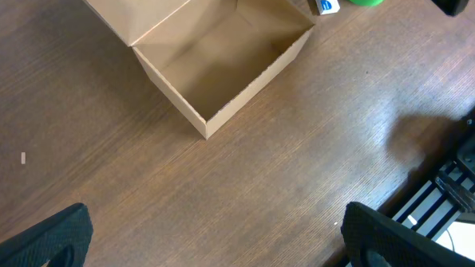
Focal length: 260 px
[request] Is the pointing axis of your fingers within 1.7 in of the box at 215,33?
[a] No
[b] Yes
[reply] [b]
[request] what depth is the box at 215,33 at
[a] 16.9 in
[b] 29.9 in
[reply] [a]
